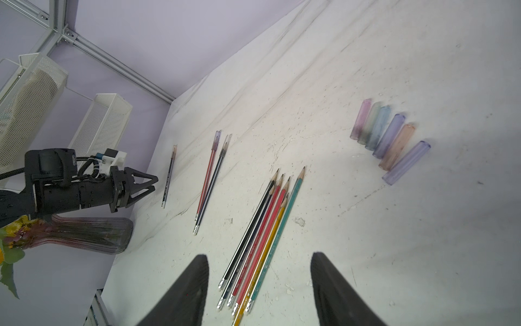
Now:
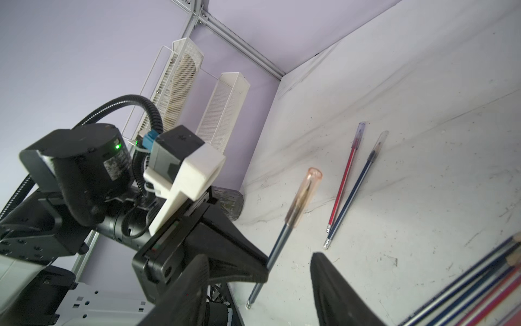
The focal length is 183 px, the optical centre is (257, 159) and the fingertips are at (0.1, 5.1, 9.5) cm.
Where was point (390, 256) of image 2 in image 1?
[229, 218]
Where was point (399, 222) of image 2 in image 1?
[234, 192]
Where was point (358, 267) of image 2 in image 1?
[213, 237]
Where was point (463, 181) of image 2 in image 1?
[258, 156]
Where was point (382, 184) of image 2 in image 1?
[227, 171]
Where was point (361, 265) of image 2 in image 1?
[215, 234]
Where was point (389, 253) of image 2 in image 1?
[229, 216]
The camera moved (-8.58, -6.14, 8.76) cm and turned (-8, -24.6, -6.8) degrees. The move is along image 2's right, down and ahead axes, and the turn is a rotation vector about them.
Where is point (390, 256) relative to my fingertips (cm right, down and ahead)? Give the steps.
Match in image 1: (229, 218)
Lens distortion: small
With the camera's turn undone = (229, 218) rotated by (8, 24.6, 6.8) degrees = (303, 192)
Disparity in x = 303 − 390 = -87 px
Pixels from centre = 303 − 257 = 46 px
Depth = (focal length × move right − pixels from centre × move ahead) ÷ disparity = (183 × (-8.58) − 46 × 8.76) ÷ (-87) = (-1570.14 − 402.96) ÷ (-87) = -1973.1 ÷ (-87) = 22.7 cm
Right of the camera ≈ 16.7 cm
Down from the camera ≈ 11.3 cm
From the fingertips = (right, down, depth) − fingertips = (16.7, 11.3, 22.7) − (0.1, 5.1, 9.5) = (16.6, 6.2, 13.2) cm
Between the fingers? no
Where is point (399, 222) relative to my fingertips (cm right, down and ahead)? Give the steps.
Match in image 1: (234, 192)
Lens distortion: small
With the camera's turn undone = (234, 192) rotated by (8, 24.6, 6.8) degrees = (312, 168)
Disparity in x = 312 − 399 = -87 px
Pixels from centre = 312 − 257 = 55 px
Depth = (focal length × move right − pixels from centre × move ahead) ÷ disparity = (183 × (-8.58) − 55 × 8.76) ÷ (-87) = (-1570.14 − 481.8) ÷ (-87) = -2051.94 ÷ (-87) = 23.6 cm
Right of the camera ≈ 18.4 cm
Down from the camera ≈ 7.6 cm
From the fingertips = (right, down, depth) − fingertips = (18.4, 7.6, 23.6) − (0.1, 5.1, 9.5) = (18.3, 2.5, 14.1) cm
Between the fingers? no
